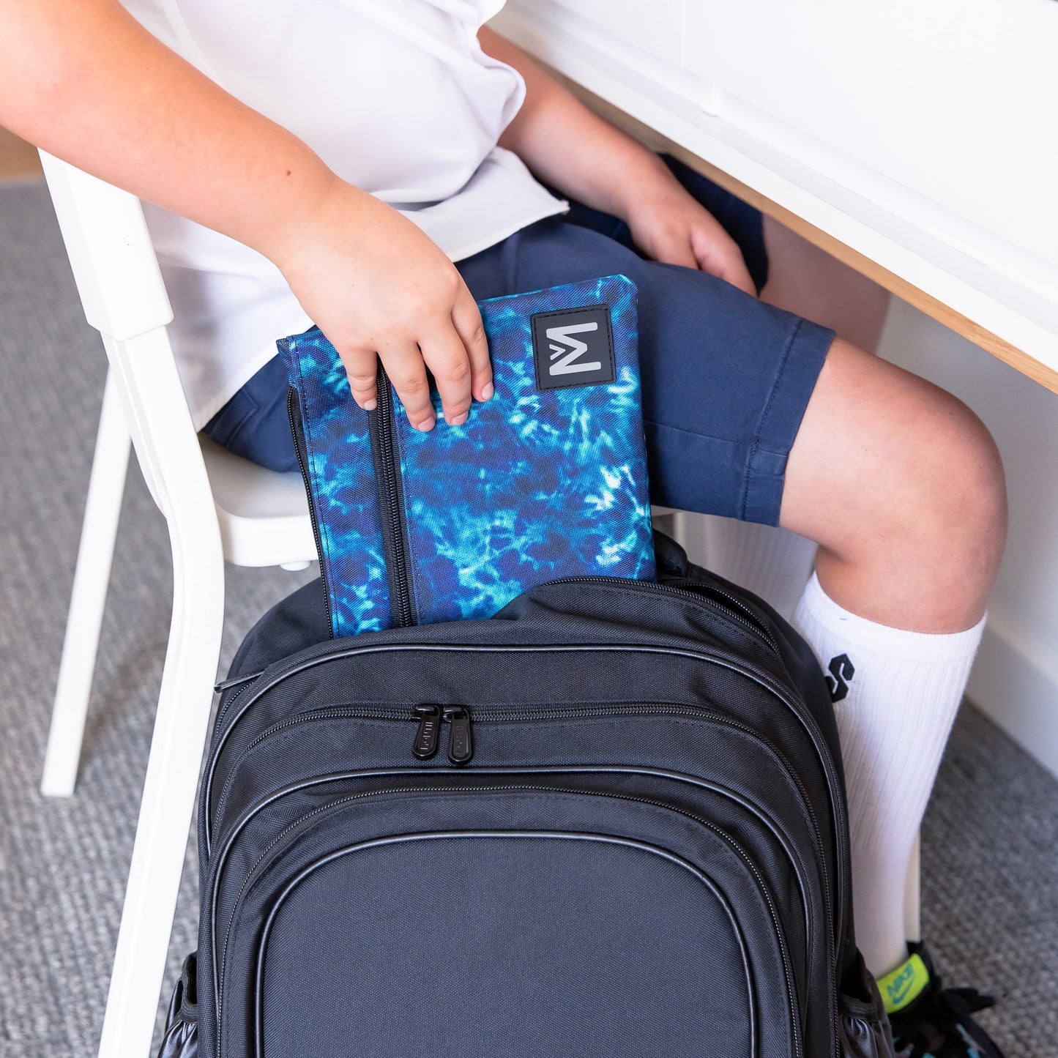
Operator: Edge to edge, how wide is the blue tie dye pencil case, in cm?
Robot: I'd say 21.0cm.
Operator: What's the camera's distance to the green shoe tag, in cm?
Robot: 120.0cm or so.
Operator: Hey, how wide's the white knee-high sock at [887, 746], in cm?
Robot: Roughly 6.5cm.
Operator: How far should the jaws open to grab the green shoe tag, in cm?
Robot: Probably around 2.6cm.
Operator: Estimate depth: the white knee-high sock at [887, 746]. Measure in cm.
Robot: I'd say 110.5cm.
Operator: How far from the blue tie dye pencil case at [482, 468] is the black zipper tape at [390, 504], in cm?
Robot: 5.7cm or so.
